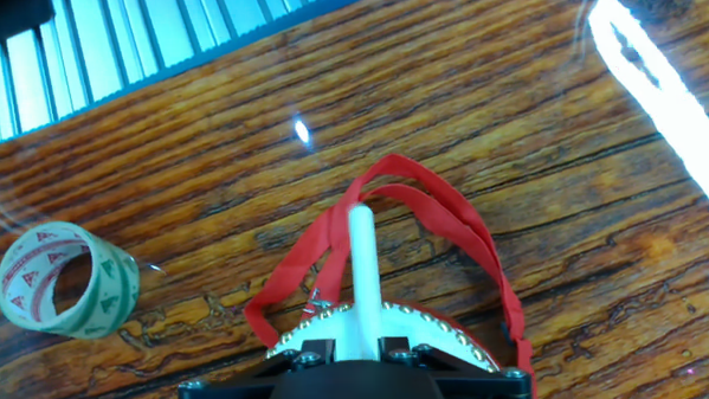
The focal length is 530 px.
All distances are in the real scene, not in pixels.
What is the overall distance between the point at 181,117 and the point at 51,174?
0.14 metres

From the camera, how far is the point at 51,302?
0.47 metres

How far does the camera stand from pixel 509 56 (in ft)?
1.62

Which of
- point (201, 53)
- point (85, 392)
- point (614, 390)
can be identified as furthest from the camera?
point (201, 53)

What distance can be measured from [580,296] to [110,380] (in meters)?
0.39

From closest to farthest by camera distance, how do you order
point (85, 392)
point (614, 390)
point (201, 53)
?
point (614, 390)
point (85, 392)
point (201, 53)

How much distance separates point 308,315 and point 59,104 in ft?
1.13

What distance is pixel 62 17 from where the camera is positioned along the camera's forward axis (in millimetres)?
583

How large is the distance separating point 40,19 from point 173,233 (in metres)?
0.31

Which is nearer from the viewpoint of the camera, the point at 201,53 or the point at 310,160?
the point at 310,160

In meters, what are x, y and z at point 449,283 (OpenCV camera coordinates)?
(0.077, 0.068, 0.430)

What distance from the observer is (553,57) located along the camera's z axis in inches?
19.18

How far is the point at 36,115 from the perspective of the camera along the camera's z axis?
543 mm

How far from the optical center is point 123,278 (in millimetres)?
444

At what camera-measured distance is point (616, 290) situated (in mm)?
411

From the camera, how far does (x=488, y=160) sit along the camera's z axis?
1.513 ft

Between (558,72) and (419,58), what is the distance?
0.12 metres

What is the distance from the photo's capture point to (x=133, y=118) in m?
0.53

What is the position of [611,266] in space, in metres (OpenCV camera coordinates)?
(0.201, 0.053, 0.418)

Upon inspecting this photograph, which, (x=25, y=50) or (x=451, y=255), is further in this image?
(x=25, y=50)

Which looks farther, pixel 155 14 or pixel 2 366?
pixel 155 14

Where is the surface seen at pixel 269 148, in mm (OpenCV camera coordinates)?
(-79, -47, 494)

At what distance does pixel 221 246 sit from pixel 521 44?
0.33 meters
